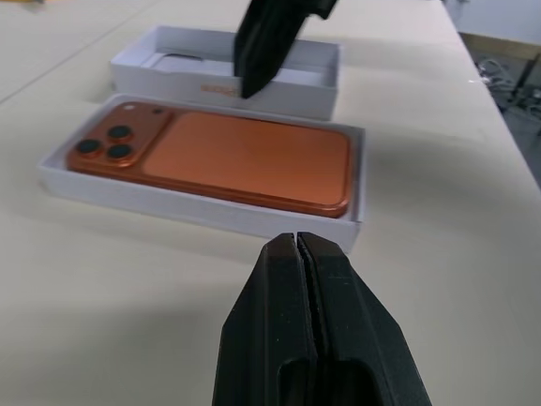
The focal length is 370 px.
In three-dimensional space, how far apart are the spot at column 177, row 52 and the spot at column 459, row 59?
Best guess: 30cm.
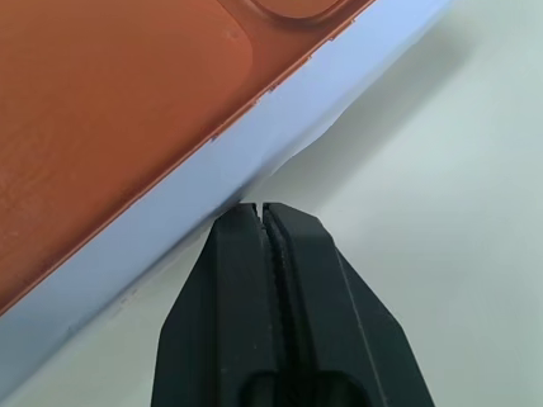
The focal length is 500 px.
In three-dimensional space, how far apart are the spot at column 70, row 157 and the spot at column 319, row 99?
Best guess: 4cm.
